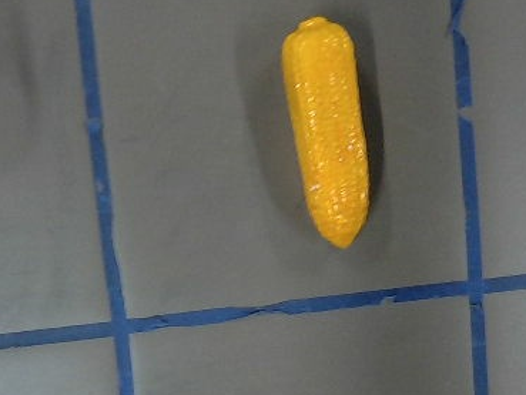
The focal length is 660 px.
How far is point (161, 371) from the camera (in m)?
0.436
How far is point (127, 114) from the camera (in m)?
0.417
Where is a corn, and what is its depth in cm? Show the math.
Location: (318, 50)
Opposite edges: (313, 17), (341, 247)
Span in pixels = √((341 − 313)² + (247 − 17)²) = 232 px
Real span ≈ 13.8 cm
Depth = focal length × real span / span in pixels = 660 × 13.8 / 232 = 39.3 cm
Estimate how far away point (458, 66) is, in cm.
42.4
